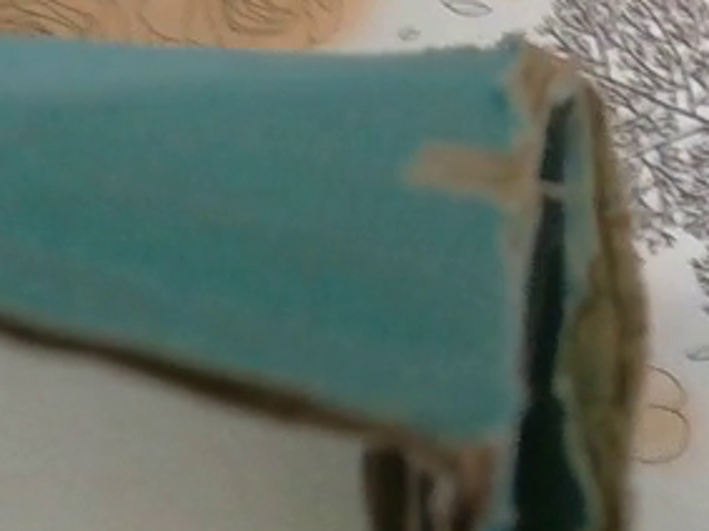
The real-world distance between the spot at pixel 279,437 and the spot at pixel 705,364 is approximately 2.7 in.
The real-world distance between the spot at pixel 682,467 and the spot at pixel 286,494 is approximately 2.4 in.
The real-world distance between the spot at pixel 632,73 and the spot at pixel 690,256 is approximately 1.3 in.
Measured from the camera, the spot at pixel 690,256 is 6.1 in away.
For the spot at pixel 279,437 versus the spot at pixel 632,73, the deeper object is the spot at pixel 632,73.
